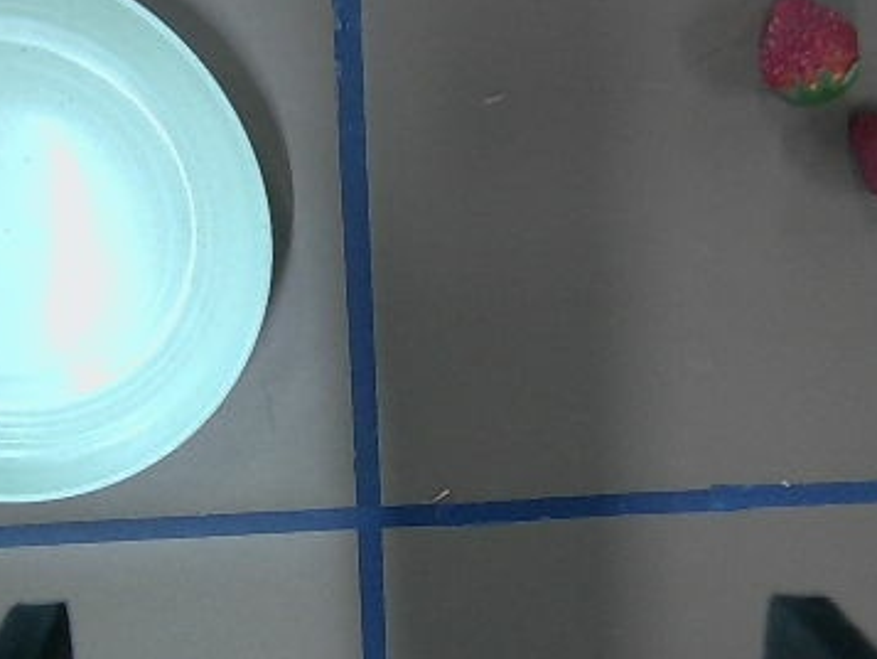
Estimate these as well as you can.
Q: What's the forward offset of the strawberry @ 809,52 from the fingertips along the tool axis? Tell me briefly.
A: Around 9.7 inches forward.
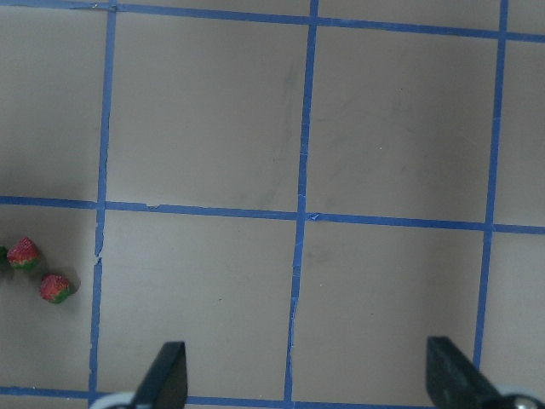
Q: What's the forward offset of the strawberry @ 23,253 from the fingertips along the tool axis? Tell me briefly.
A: Around 11.3 inches forward.
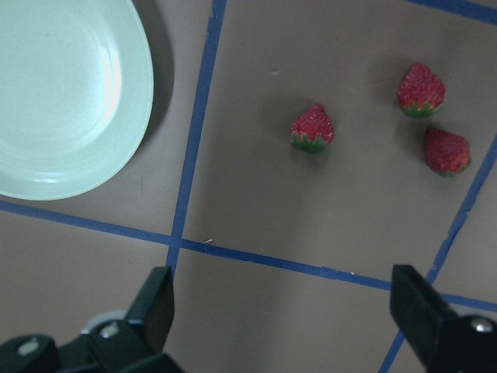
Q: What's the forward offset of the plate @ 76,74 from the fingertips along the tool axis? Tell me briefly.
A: Around 5.1 inches forward.
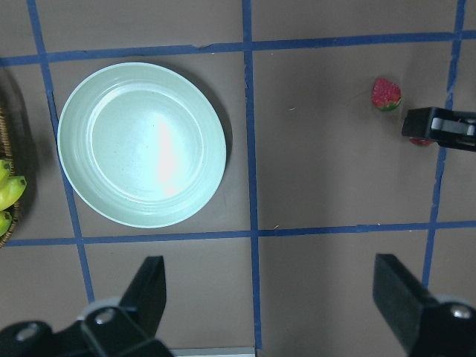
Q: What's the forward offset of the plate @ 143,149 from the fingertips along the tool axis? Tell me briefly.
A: Around 10.9 inches forward.
